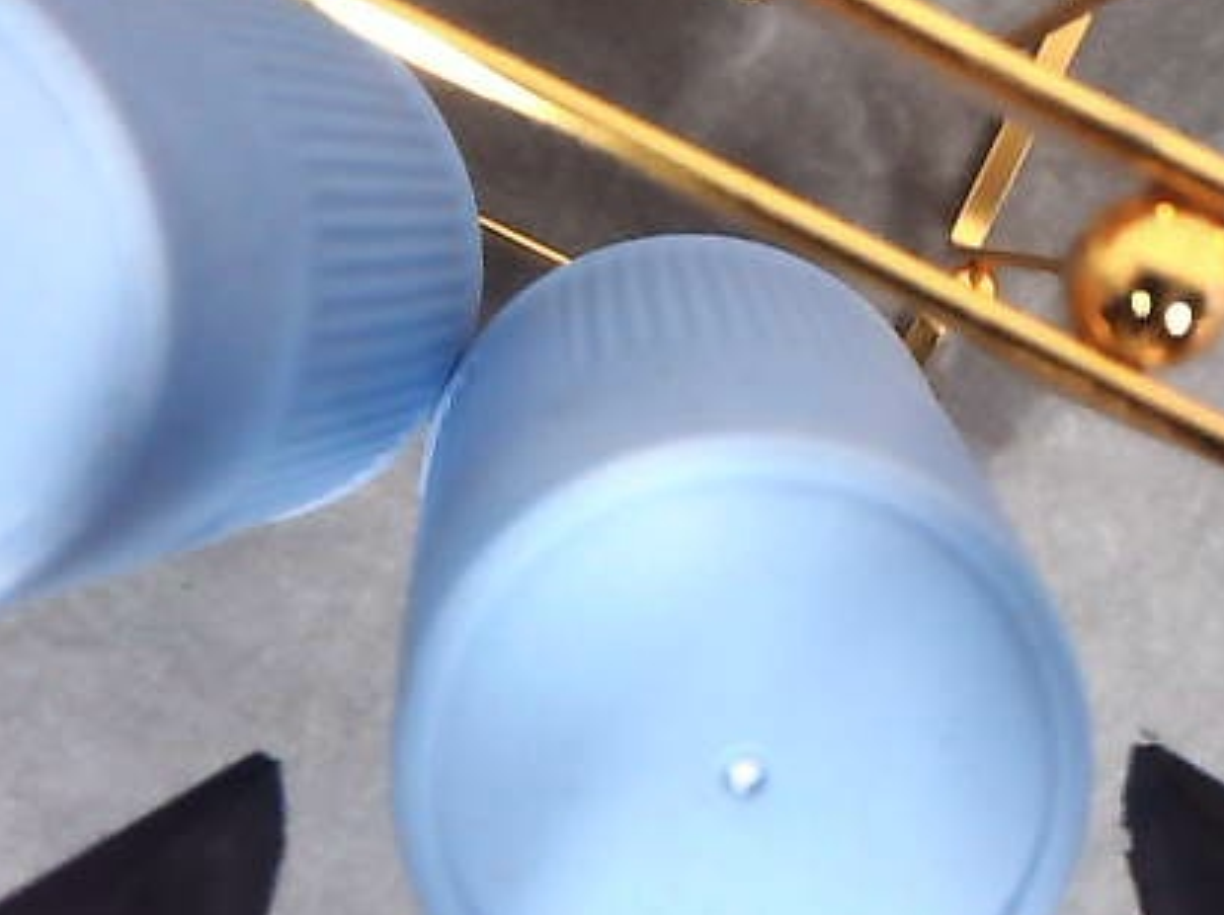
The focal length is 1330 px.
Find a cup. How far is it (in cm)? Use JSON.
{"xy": [742, 724], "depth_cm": 10.4}
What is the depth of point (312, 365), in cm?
12.9
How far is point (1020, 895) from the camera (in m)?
0.109
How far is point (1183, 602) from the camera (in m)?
0.253
